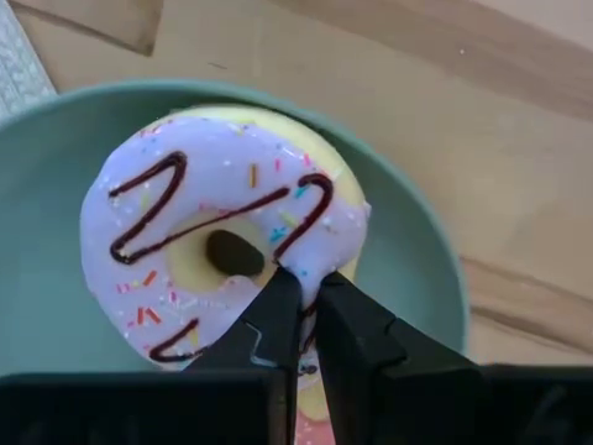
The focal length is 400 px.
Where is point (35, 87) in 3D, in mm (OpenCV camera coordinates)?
(-77, -40, 114)

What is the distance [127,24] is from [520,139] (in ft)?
0.403

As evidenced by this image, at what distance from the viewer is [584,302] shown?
0.156 metres

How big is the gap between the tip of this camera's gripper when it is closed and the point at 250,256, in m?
0.025

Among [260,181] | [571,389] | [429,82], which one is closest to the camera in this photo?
[571,389]

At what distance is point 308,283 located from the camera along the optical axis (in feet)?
0.322

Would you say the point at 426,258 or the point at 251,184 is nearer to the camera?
the point at 251,184

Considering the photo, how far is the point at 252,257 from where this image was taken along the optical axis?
12.3 cm

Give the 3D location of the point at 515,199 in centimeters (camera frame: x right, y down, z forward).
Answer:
(7.3, -0.8, 13.8)

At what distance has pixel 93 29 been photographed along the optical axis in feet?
0.363

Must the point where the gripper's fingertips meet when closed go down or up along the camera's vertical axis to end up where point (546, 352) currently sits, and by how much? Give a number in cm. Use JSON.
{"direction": "down", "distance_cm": 3.4}

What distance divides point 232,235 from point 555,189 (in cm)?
10.7

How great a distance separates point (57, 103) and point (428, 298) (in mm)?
133

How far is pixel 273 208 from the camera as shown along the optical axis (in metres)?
0.098

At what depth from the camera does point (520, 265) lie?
0.148m

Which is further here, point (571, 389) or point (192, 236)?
point (192, 236)

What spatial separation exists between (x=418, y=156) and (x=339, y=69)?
3.7 cm

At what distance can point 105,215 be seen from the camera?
101 millimetres

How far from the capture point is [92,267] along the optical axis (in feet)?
0.348

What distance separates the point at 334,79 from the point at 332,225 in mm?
47

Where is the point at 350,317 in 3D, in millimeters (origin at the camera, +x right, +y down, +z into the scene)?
(10, 18, 78)

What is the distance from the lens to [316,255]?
10.0cm

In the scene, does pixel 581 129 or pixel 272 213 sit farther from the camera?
pixel 581 129

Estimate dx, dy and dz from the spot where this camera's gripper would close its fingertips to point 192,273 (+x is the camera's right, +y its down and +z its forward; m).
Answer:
(-0.034, -0.004, 0.003)

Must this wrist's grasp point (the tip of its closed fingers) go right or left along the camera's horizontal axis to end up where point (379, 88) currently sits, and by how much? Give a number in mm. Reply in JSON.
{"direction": "right", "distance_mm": 20}

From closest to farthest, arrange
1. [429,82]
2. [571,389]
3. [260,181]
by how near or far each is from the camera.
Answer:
[571,389], [260,181], [429,82]

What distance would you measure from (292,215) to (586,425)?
0.230 feet
